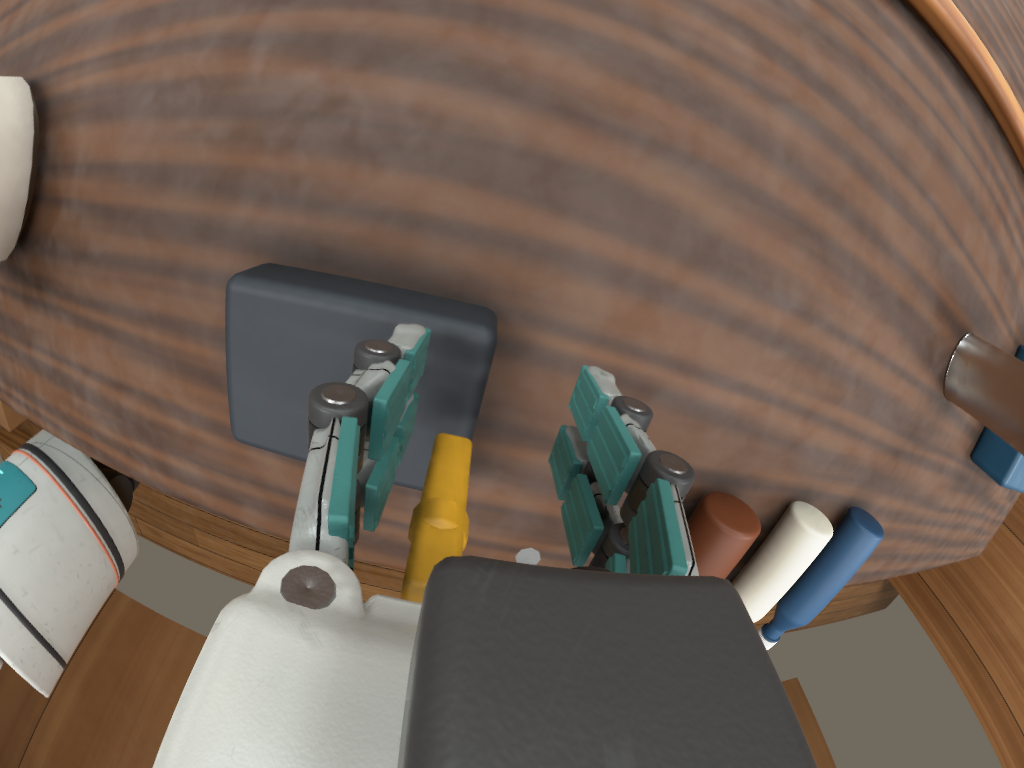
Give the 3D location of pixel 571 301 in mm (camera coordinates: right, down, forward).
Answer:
(32, -44, 216)

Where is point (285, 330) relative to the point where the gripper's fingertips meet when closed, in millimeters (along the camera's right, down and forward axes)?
(-99, -39, 22)

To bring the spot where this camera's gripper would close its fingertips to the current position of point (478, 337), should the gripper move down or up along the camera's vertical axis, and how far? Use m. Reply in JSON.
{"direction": "up", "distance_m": 0.035}

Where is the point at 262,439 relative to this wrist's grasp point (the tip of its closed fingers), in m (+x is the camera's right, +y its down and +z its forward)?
(-0.131, 0.016, 0.047)

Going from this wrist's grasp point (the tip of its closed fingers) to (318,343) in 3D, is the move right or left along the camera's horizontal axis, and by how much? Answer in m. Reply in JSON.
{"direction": "left", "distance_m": 0.083}

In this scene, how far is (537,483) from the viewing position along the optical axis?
0.877 feet

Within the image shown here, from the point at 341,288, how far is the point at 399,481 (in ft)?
0.339

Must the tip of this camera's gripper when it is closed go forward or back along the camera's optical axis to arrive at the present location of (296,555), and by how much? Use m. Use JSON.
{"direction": "back", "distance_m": 0.100}

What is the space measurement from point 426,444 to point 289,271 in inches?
4.50

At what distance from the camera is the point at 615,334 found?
22.5 cm

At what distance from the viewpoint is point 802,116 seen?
0.167 m

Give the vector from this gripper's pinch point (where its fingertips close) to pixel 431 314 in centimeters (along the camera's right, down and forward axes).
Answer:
(-2.9, -4.5, 2.7)

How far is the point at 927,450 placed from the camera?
0.939 ft

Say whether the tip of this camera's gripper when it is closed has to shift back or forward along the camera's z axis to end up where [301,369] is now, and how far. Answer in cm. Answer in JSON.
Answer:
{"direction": "forward", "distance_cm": 3.1}

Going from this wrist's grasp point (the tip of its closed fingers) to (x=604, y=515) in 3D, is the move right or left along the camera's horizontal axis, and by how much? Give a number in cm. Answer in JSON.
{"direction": "right", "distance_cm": 3.7}

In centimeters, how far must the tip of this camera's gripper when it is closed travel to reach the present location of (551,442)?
11.2

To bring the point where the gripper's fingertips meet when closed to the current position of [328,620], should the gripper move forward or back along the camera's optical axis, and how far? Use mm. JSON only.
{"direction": "back", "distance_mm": 108}

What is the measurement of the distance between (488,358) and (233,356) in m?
0.131

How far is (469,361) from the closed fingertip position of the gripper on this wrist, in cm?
4.2

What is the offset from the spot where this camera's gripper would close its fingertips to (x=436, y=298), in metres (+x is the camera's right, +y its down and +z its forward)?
(-0.031, -0.057, 0.051)
